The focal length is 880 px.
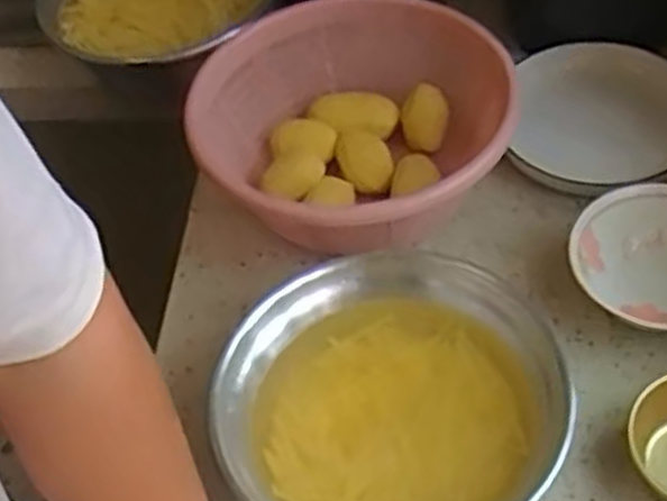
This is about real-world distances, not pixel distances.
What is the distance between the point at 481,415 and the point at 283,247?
0.26 metres

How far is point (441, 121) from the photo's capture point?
0.88 metres

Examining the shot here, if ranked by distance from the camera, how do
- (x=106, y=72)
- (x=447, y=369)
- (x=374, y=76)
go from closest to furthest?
(x=447, y=369) → (x=374, y=76) → (x=106, y=72)

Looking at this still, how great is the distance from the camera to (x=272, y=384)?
0.68m

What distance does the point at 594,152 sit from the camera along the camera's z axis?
0.97 m

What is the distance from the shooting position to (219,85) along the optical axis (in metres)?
0.85

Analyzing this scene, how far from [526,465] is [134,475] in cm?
29.8

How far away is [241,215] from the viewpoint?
2.773ft

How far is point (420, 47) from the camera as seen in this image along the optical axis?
87.1 cm

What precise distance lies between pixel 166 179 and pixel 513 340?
0.52 meters

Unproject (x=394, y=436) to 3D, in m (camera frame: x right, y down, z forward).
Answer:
(0.046, 0.140, 0.656)

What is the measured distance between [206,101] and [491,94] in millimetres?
261

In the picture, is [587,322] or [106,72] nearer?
[587,322]

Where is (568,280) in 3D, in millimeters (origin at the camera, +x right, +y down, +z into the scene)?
(206, 26, 764)

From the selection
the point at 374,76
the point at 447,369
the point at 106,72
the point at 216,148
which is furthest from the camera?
the point at 106,72

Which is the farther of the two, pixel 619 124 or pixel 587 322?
pixel 619 124

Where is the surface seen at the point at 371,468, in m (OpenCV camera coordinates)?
(0.028, 0.161, 0.638)

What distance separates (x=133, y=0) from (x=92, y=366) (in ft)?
2.27

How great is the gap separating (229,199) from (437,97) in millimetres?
225

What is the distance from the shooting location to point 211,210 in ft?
2.82

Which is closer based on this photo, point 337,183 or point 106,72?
point 337,183

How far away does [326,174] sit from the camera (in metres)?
0.85

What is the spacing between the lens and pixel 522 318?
0.66 meters
